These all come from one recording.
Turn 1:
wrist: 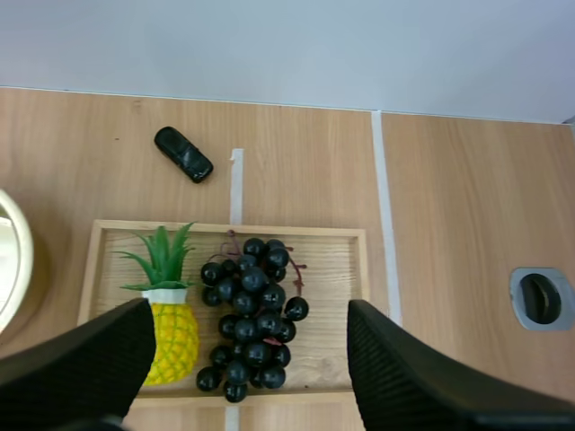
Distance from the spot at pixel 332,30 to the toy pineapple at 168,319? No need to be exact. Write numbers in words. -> eleven inches
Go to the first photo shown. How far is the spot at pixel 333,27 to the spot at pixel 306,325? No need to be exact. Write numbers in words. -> eleven inches
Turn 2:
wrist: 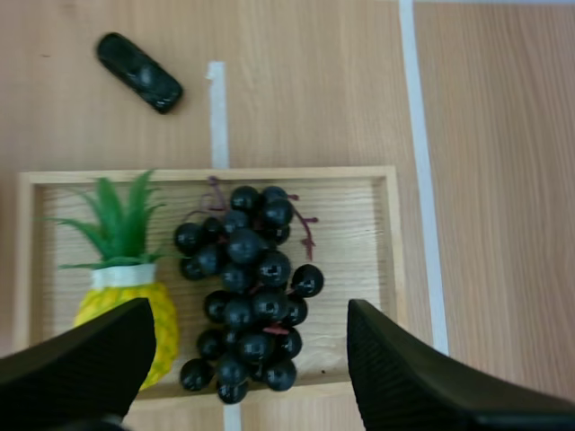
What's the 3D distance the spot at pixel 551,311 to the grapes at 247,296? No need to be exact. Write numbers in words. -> ten inches
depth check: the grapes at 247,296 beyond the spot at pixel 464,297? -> no
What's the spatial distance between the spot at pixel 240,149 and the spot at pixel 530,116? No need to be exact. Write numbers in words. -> ten inches
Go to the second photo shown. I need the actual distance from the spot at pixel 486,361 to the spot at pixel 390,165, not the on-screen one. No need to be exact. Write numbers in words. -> seven inches
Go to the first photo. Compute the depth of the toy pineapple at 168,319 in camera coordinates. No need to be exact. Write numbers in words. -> eleven inches
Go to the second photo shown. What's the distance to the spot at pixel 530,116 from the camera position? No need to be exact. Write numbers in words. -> twelve inches
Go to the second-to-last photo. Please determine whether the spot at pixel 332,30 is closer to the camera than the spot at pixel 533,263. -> yes
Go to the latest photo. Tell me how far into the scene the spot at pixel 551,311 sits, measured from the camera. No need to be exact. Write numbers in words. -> eleven inches
